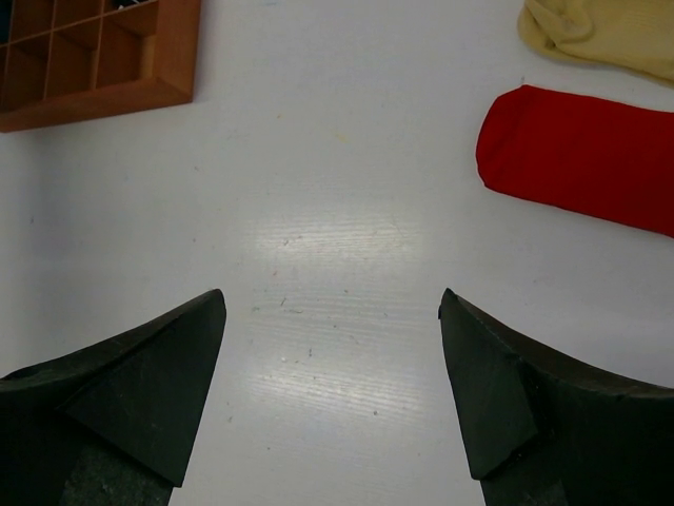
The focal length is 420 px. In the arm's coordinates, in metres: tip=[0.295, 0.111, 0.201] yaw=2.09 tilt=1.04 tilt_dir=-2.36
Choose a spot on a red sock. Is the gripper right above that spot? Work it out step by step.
Red sock: at (595, 157)
Spot straight below the gripper: (441, 299)
Gap right in the picture ≈ 0.109 m
Gap up in the picture ≈ 0.096 m
Picture right, in the arm's axes = (cos(yaw), sin(yaw)) = (cos(2.09), sin(2.09)) = (-0.496, 0.868)
Picture up, in the arm's axes = (-sin(yaw), cos(yaw)) = (-0.868, -0.496)
Move = gap right × picture right + gap up × picture up = 0.109 × (-0.496, 0.868) + 0.096 × (-0.868, -0.496) = (-0.137, 0.047) m
Goal = tip + move = (0.295, 0.111) + (-0.137, 0.047) = (0.158, 0.158) m
Length of the move = √((-0.137)² + 0.047²) = 0.145 m
Lined up (within 0.02 m)? 0.145 ≥ 0.02, so no
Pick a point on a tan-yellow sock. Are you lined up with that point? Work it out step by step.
Tan-yellow sock: at (628, 34)
Spot straight below the gripper: (441, 299)
Gap right in the picture ≈ 0.133 m
Gap up in the picture ≈ 0.178 m
Picture right, in the arm's axes = (cos(yaw), sin(yaw)) = (cos(2.09), sin(2.09)) = (-0.496, 0.868)
Picture up, in the arm's axes = (-sin(yaw), cos(yaw)) = (-0.868, -0.496)
Move = gap right × picture right + gap up × picture up = 0.133 × (-0.496, 0.868) + 0.178 × (-0.868, -0.496) = (-0.220, 0.027) m
Goal = tip + move = (0.295, 0.111) + (-0.220, 0.027) = (0.075, 0.138) m
Length of the move = √((-0.220)² + 0.027²) = 0.222 m
Lined up (within 0.02 m)? 0.222 ≥ 0.02, so no
